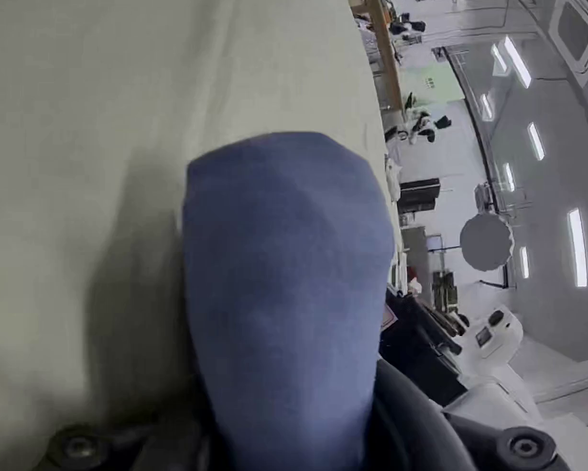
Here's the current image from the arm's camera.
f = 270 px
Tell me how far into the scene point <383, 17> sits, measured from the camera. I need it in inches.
About 49.0 in from the camera.
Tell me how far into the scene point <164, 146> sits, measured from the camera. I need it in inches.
About 3.3 in from the camera.
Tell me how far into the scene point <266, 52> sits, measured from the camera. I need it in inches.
About 6.1 in from the camera.
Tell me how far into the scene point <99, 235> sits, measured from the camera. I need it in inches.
About 2.4 in from the camera.
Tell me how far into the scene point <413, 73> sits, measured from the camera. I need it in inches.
About 178.3 in from the camera.
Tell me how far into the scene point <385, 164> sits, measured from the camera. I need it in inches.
About 30.1 in from the camera.
